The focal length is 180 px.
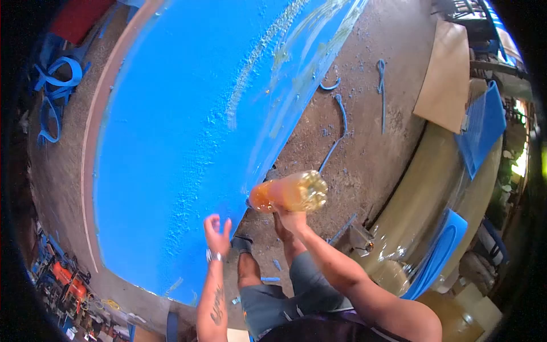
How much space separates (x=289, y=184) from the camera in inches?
13.72

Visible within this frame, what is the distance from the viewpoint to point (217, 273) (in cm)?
37.7

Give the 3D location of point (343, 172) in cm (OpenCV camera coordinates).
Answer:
(42.9, 1.6, 105.8)

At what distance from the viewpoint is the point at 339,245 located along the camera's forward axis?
128.1cm

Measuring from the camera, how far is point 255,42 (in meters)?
0.41

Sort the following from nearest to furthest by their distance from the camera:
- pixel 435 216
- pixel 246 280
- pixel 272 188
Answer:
1. pixel 272 188
2. pixel 246 280
3. pixel 435 216

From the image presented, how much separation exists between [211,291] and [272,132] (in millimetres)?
469

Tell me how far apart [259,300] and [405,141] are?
56.82 inches

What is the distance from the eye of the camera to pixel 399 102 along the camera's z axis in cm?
99.8

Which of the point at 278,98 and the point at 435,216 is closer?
the point at 278,98

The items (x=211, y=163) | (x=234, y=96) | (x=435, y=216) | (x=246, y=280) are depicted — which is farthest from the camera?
(x=435, y=216)

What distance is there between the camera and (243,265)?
0.76 metres

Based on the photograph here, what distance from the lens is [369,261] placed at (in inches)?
45.50

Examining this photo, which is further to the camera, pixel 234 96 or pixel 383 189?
pixel 383 189

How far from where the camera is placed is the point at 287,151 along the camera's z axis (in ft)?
3.04

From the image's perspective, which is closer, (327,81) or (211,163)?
(211,163)

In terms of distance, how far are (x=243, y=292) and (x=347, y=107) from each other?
108.8 cm

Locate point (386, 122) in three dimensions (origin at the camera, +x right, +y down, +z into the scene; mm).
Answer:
(784, -339, 1029)

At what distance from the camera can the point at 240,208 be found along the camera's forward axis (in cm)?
56.3

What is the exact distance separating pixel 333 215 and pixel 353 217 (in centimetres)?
21.6

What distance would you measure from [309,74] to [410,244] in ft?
4.46

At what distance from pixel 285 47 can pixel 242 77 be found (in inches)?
6.58

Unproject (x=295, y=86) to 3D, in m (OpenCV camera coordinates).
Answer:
(0.058, -0.250, 0.481)
